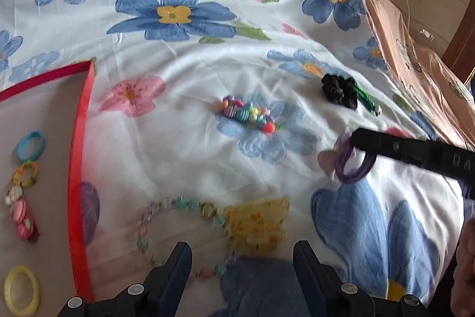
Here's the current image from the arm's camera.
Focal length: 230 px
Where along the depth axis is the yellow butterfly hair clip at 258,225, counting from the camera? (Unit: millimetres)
155 millimetres

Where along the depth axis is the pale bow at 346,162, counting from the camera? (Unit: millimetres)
152 millimetres

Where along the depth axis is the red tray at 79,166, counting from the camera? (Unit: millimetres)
140 millimetres

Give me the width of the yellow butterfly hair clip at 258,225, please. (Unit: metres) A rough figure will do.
0.04 metres

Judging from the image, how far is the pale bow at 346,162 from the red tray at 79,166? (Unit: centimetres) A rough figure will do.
20 centimetres

